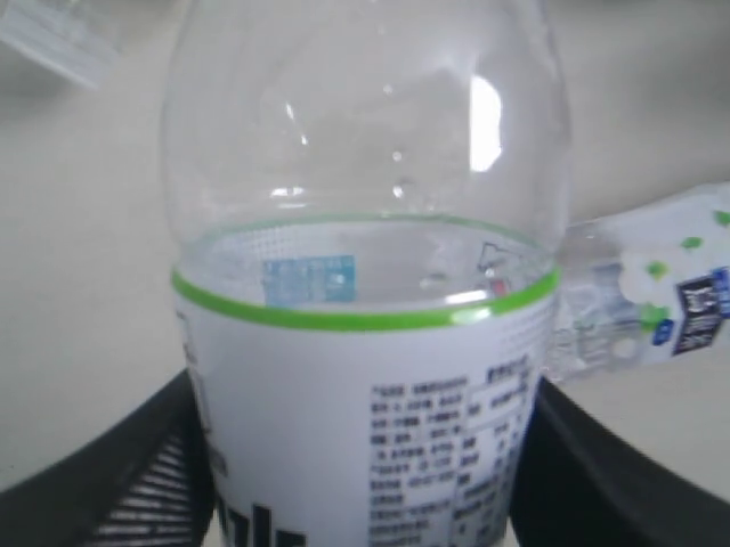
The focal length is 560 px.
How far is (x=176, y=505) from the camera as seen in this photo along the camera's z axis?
87 millimetres

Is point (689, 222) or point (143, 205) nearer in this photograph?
point (689, 222)

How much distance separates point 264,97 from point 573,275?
0.471 ft

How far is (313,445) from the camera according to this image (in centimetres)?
7.3

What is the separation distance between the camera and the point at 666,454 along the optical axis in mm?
267

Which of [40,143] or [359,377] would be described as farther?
[40,143]

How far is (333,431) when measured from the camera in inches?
2.82

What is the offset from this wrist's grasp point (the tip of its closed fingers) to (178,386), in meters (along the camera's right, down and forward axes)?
(-0.034, -0.008, -0.021)

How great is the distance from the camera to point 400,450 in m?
0.072

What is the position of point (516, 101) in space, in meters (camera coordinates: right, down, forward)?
(0.069, -0.065, 0.252)

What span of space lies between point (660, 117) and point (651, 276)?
95 millimetres

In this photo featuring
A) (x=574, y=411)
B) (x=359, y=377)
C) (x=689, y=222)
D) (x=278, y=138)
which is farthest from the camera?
(x=278, y=138)

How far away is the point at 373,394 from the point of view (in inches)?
2.74

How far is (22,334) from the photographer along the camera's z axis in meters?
0.259

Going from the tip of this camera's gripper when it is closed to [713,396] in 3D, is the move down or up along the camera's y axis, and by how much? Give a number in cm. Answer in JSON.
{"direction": "down", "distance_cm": 3.7}

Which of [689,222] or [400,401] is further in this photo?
[689,222]

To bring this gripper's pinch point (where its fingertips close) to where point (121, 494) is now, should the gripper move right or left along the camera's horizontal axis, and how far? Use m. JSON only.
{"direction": "left", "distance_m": 0.031}

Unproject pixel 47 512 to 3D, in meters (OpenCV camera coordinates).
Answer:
(-0.035, 0.029, 0.063)

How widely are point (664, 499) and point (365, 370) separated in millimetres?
40

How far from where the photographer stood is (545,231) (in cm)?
25.0

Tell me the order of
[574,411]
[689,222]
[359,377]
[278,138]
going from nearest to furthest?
[359,377] < [574,411] < [689,222] < [278,138]

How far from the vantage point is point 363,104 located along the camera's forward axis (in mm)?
248

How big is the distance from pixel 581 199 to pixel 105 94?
0.716 ft

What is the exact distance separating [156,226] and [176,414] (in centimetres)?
18.2

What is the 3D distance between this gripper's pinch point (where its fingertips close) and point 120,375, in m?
0.183

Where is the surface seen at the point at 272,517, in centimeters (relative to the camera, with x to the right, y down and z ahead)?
(-1.3, 3.8, 7.9)

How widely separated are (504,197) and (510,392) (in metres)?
0.181
